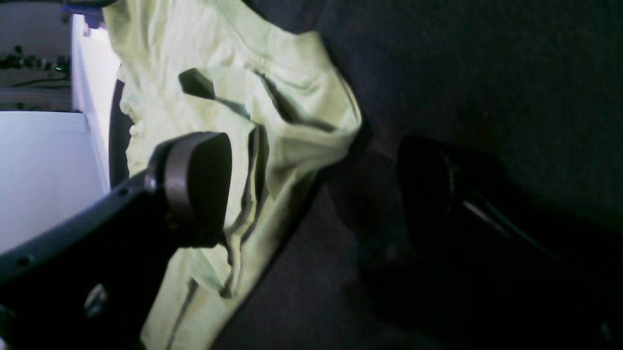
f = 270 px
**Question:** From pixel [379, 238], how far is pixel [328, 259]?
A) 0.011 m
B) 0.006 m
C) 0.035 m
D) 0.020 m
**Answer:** C

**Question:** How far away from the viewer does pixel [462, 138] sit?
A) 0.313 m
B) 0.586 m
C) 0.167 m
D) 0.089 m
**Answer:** D

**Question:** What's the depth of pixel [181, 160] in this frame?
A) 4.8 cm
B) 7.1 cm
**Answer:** B

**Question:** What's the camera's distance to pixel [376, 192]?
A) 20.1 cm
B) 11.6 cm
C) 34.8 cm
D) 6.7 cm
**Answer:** B

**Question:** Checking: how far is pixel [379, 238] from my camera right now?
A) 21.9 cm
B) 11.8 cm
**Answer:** B

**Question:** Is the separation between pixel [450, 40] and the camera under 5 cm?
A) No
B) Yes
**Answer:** A

